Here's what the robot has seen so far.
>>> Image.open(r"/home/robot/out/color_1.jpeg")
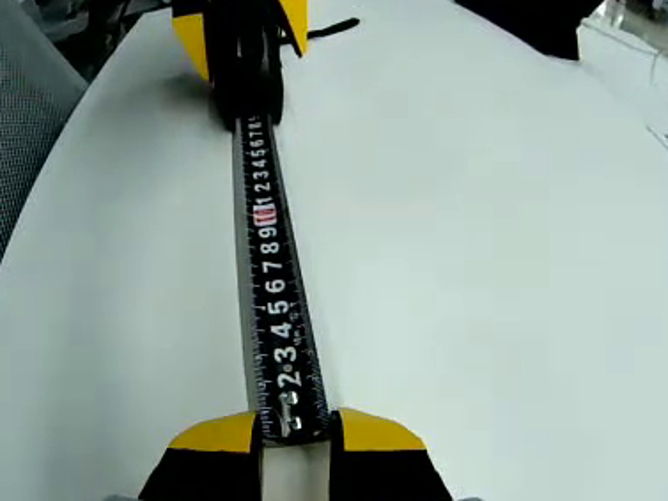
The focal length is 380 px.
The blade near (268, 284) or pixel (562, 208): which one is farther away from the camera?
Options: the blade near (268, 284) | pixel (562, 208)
pixel (562, 208)

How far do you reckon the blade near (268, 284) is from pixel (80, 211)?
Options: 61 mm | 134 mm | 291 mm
134 mm

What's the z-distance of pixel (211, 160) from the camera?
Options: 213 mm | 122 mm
213 mm

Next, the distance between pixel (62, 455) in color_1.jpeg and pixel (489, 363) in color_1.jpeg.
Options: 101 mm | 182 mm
182 mm

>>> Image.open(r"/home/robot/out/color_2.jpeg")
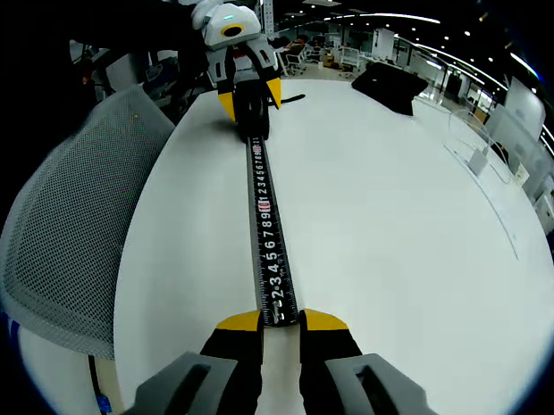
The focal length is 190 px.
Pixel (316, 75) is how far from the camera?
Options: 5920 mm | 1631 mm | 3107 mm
3107 mm

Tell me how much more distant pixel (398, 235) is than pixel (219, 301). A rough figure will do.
26 mm

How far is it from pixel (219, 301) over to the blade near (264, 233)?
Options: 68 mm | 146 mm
68 mm

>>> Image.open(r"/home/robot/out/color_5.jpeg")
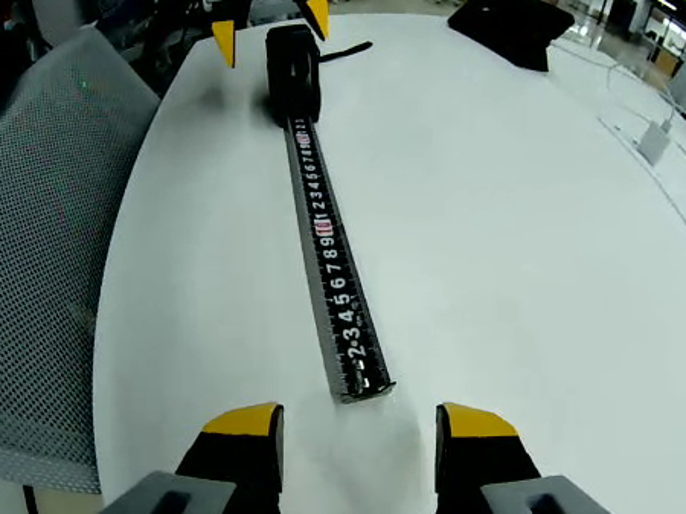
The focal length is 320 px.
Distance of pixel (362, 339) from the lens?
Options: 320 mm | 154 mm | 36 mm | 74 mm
154 mm

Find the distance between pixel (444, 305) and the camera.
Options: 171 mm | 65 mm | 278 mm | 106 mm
171 mm

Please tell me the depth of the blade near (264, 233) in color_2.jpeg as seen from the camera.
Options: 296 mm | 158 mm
158 mm

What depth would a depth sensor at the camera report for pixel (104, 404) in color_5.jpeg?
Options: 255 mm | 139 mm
139 mm

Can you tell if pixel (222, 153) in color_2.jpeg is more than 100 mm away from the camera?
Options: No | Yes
Yes

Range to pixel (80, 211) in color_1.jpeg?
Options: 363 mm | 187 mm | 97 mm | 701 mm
187 mm

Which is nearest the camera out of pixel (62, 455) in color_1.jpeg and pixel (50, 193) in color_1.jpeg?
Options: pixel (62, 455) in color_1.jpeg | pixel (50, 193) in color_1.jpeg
pixel (62, 455) in color_1.jpeg

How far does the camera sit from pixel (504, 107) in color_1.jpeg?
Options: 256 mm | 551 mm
256 mm

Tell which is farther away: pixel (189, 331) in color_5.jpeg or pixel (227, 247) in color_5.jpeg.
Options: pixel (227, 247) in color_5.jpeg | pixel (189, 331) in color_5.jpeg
pixel (227, 247) in color_5.jpeg

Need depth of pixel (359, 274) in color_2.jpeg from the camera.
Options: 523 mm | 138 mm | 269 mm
138 mm

